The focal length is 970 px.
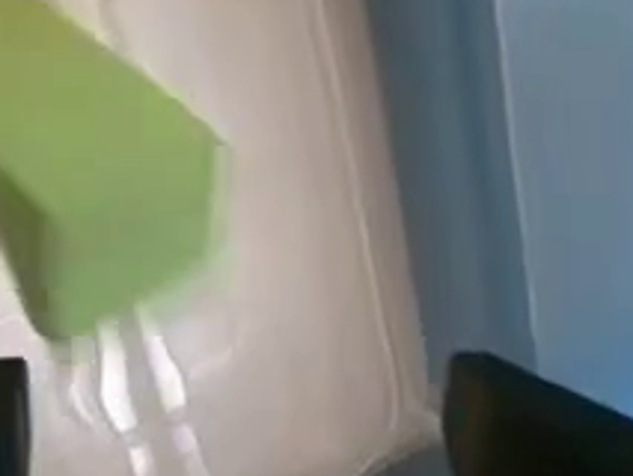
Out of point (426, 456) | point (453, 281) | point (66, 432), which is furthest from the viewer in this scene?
point (426, 456)

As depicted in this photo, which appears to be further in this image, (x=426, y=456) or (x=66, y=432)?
(x=426, y=456)

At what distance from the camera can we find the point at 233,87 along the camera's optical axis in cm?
21.2

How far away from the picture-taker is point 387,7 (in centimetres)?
21.7

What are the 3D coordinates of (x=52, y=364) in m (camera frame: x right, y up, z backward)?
(-0.059, -0.028, -0.209)

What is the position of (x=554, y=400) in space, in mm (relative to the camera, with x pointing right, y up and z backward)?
(22, -16, -98)

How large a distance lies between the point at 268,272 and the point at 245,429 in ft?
0.136

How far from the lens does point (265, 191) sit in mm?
223

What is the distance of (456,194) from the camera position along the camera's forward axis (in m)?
0.231

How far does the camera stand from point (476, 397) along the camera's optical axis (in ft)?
0.335

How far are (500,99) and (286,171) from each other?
48mm

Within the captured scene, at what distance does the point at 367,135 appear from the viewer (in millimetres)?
233

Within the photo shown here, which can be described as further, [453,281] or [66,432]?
[453,281]

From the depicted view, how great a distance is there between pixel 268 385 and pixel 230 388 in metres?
0.011

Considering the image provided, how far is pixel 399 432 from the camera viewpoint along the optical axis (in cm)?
26.7

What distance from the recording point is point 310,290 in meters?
0.238

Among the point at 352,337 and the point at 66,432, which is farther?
the point at 352,337

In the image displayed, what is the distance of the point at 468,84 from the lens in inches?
8.45

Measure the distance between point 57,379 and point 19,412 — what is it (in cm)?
12.1

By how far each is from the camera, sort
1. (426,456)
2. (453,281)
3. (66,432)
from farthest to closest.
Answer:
1. (426,456)
2. (453,281)
3. (66,432)

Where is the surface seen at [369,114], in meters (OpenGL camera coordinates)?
(0.011, 0.029, -0.231)

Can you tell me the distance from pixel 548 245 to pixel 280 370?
6.9 centimetres

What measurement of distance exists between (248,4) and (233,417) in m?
0.099
